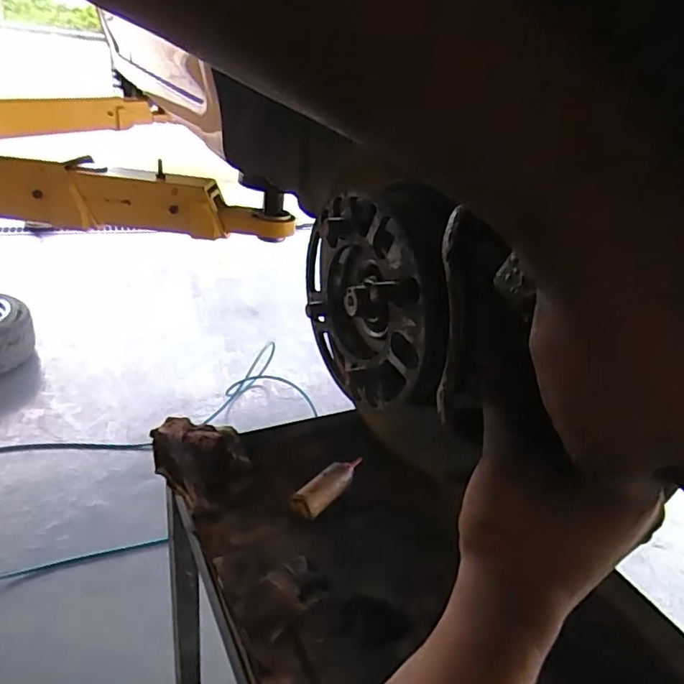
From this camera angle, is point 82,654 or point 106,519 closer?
point 82,654

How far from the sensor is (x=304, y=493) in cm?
73.8

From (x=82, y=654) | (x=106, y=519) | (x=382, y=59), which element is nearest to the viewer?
(x=382, y=59)

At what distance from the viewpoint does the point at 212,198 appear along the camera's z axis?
0.845 metres

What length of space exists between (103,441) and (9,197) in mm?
1254

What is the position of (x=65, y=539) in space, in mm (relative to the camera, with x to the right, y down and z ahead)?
(-802, 573, 1565)

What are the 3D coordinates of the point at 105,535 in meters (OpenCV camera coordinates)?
(-0.691, 0.565, 1.578)

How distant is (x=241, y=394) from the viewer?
2208mm

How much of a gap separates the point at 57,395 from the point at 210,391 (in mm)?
584

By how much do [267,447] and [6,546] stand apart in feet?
3.780

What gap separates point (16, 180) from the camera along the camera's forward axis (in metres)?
0.824

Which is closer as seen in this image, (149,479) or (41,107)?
(41,107)

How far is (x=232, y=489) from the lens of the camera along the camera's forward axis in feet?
2.587

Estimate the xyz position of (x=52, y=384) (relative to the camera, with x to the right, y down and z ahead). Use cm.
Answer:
(-115.5, 17.0, 215.3)

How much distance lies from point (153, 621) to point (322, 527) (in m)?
0.891

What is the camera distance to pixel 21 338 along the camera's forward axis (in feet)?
7.340

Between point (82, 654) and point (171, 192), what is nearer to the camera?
point (171, 192)

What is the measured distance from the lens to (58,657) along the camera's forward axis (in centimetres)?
128.0

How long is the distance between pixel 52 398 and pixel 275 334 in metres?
1.039

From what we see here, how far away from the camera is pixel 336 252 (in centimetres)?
37.5

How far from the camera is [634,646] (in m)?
0.597

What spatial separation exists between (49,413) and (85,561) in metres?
0.716

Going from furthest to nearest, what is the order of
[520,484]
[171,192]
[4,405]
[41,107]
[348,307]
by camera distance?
[4,405] > [41,107] > [171,192] > [348,307] > [520,484]
